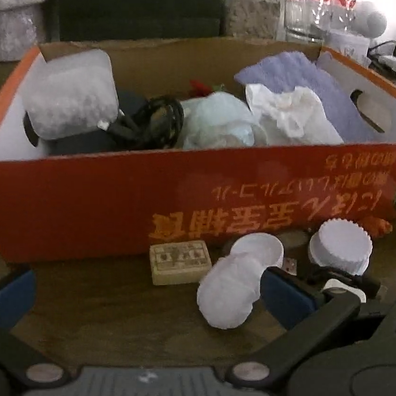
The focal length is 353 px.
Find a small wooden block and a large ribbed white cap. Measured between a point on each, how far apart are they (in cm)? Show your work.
Small wooden block: pixel (181, 261), depth ≈ 18.4 cm
Large ribbed white cap: pixel (340, 245), depth ≈ 18.4 cm
Gap in the image plane ≈ 9.7 cm
Depth gap = 18.4 − 18.4 = 0.0 cm
Distance = √(gap in the image plane² + depth gap²) = √(9.7² + 0.0²) = 9.7 cm
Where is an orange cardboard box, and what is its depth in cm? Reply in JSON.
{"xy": [199, 193], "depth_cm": 17.5}
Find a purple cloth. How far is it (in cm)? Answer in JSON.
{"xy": [329, 93], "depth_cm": 27.7}
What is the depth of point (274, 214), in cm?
19.3
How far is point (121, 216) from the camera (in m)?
0.178
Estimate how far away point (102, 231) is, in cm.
18.3
